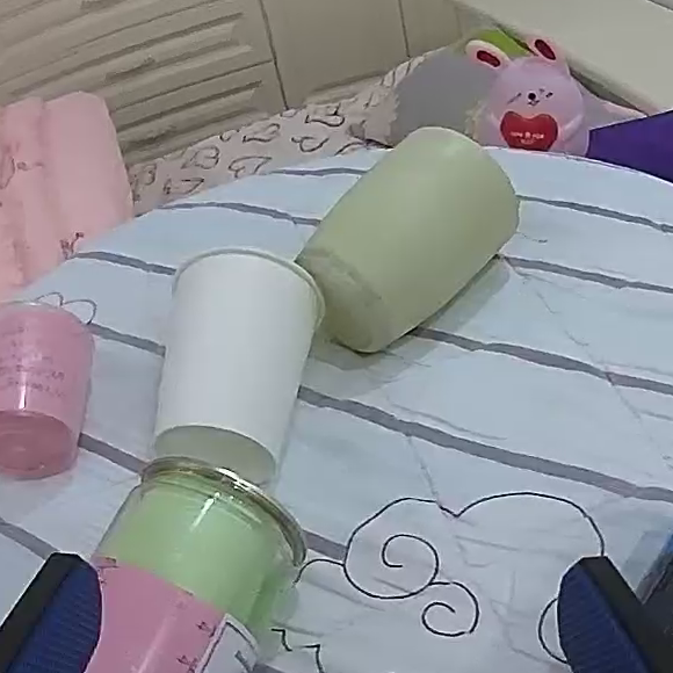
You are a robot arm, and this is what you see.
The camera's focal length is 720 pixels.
Q1. What gripper opening do I need for the pale green cup near (412, 232)?
A1. 72 mm

Q2. Not the pixel distance, the real one: how far is the pale green cup near (412, 232) from the pink cup near (26, 353)?
A2. 191 mm

Q3. What depth would a depth sensor at the camera report for the pink cup near (26, 353)?
A3. 320 mm

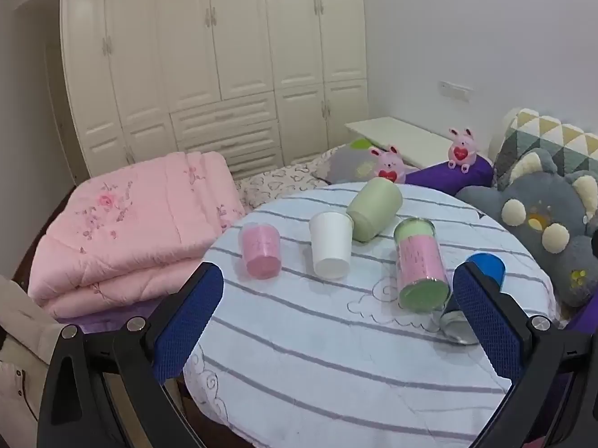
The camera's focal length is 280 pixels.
Q4. What gripper opening do I need for the white paper cup near (331, 228)?
A4. 57 mm

Q5. Not the pixel distance, the real one: how far is the grey plush toy near (551, 212) from the pink cup near (260, 238)?
A5. 834 mm

Q6. What depth would a depth sensor at the camera report for the pink cup near (260, 238)?
A6. 400 mm

